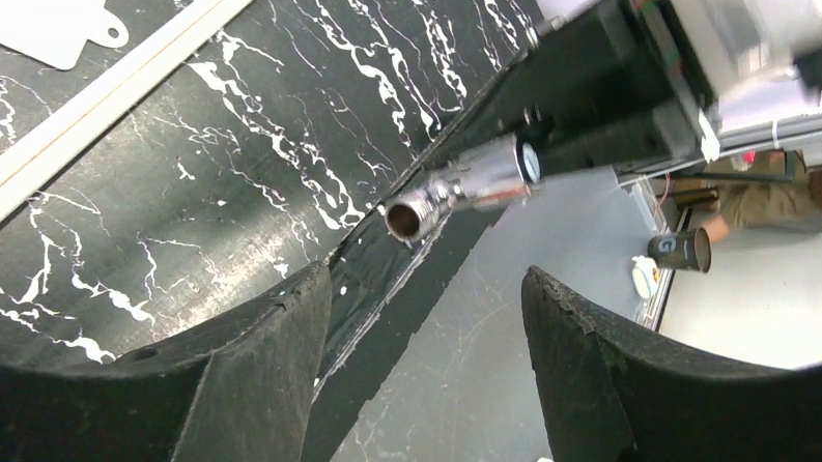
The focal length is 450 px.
1. Do you know how far the fingertips are from the white pipe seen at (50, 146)?
about 26.5 centimetres
